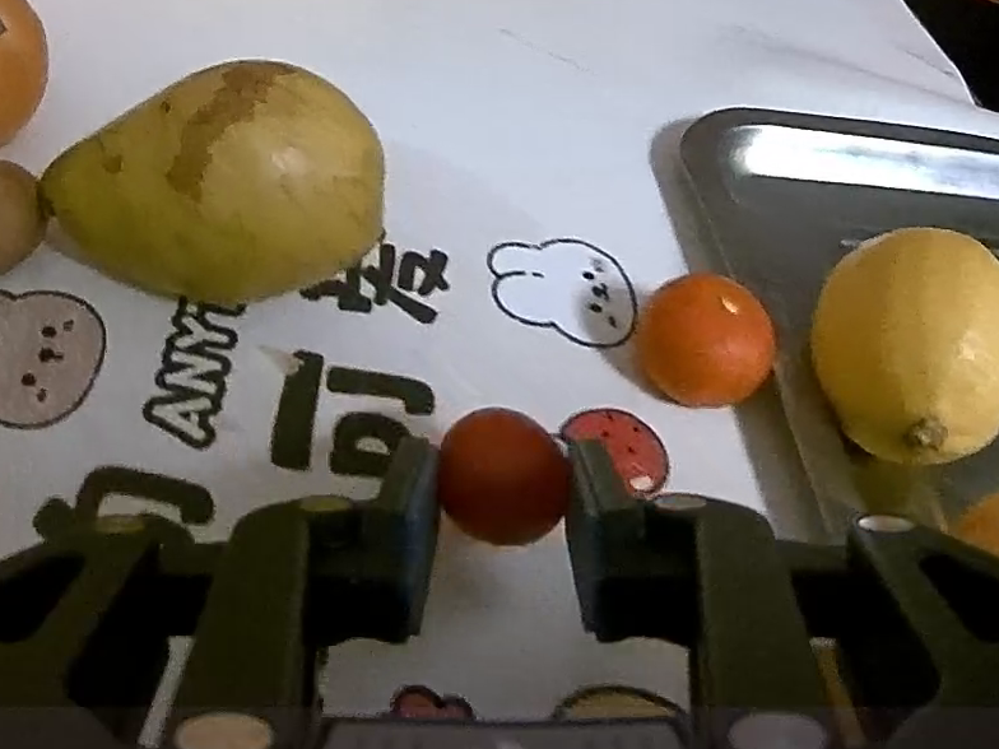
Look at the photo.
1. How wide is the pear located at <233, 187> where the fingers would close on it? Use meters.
0.048 m
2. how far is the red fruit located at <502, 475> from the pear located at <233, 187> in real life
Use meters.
0.076 m
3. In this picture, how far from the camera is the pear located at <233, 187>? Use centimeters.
17.7 cm
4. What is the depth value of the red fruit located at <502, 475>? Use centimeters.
14.9 cm
